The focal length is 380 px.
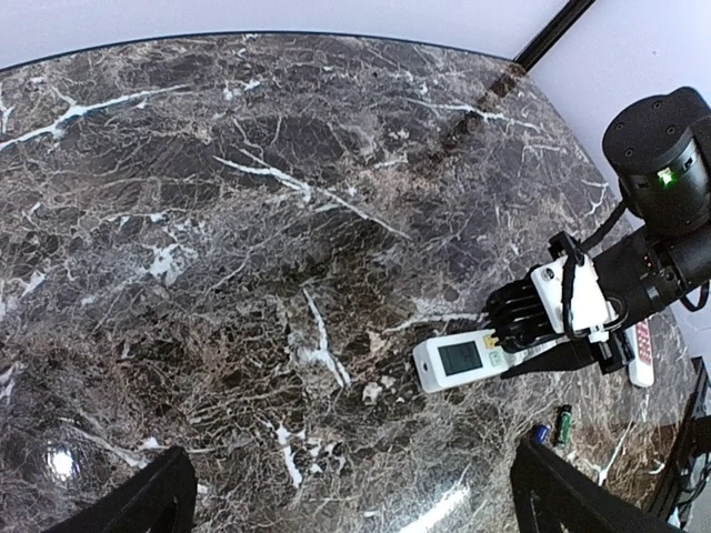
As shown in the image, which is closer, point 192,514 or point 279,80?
point 192,514

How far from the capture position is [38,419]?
6.15 inches

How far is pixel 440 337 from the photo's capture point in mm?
286

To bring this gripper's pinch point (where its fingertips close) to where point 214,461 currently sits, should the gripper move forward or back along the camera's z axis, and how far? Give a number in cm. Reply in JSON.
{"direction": "forward", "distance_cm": 9.8}

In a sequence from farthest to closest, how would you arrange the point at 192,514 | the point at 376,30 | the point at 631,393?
the point at 376,30, the point at 631,393, the point at 192,514

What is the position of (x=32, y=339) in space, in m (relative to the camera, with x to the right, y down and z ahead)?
(-0.187, 0.043, 0.172)

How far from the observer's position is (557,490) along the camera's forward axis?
2.64 inches

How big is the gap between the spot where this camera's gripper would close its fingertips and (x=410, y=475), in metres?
0.169

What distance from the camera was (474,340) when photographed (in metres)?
0.272

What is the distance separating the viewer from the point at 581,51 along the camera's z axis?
590mm

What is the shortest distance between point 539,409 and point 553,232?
222mm

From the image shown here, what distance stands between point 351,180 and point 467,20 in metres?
0.437

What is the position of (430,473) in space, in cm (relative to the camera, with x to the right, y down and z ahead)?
(5.9, 14.4, 23.7)

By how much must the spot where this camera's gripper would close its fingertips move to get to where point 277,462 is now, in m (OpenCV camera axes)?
(-0.043, 0.061, 0.112)

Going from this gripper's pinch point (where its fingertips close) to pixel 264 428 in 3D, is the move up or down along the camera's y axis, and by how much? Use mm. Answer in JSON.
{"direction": "down", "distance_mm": 41}

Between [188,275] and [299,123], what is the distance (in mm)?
172

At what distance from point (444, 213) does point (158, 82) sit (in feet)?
0.946

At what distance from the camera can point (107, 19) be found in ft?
0.893

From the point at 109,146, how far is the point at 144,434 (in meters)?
0.207

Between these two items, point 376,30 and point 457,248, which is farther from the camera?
point 376,30

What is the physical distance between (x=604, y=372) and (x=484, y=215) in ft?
0.681

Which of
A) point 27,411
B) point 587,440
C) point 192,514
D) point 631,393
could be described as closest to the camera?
point 192,514

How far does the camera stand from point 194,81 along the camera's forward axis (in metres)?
0.297

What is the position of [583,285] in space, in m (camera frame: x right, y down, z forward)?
(0.140, 0.011, 0.195)

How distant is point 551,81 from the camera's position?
0.672 metres

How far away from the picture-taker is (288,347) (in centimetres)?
23.8

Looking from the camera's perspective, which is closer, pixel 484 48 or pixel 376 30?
pixel 376 30
